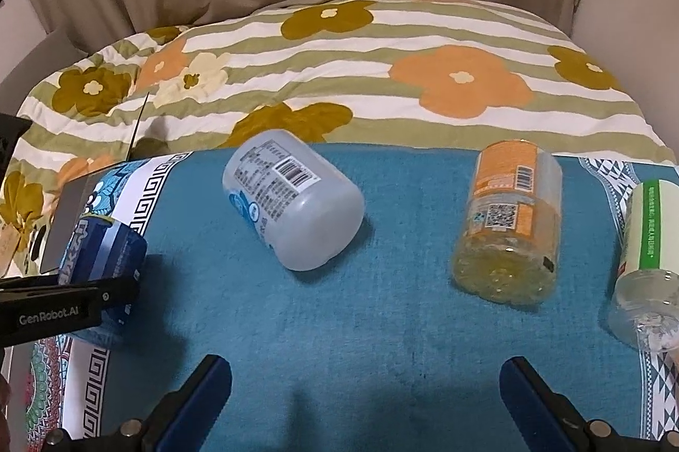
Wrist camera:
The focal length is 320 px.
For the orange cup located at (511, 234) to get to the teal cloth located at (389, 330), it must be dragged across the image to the left.
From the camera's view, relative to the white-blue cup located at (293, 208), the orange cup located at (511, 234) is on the right.
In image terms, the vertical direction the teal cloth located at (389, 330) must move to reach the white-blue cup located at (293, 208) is up.
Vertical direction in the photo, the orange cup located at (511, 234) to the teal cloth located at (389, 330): down.
